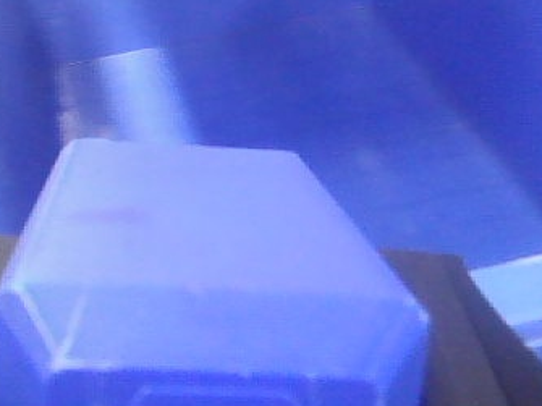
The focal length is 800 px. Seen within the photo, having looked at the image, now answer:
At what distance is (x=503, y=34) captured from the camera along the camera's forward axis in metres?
0.52

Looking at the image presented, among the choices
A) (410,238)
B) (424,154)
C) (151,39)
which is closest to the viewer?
(410,238)

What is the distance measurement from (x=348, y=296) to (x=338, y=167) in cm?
48.7

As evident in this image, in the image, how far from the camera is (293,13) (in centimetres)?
69.9

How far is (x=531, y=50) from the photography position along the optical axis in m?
0.49

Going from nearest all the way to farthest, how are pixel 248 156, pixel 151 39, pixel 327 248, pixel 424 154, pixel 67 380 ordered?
pixel 67 380 → pixel 327 248 → pixel 248 156 → pixel 424 154 → pixel 151 39

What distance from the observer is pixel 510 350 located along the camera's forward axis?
0.10 meters

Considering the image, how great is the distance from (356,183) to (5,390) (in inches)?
19.17

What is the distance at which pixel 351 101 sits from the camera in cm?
62.0

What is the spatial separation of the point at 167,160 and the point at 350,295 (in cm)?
5.3

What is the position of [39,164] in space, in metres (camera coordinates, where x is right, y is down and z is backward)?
(-0.150, -0.025, -0.507)

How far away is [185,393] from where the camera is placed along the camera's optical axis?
0.230 ft

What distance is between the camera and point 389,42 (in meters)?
0.67

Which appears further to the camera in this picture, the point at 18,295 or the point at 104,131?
the point at 104,131

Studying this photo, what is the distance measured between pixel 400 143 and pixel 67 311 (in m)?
0.52

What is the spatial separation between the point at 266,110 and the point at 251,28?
0.12 m

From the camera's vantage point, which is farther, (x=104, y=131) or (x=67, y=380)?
(x=104, y=131)

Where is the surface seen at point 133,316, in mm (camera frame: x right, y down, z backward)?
(-13, 11, -75)

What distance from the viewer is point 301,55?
66.7cm

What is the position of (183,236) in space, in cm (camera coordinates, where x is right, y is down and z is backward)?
(-1.0, 0.4, -9.5)

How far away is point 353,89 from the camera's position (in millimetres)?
630

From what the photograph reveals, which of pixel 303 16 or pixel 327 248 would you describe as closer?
pixel 327 248
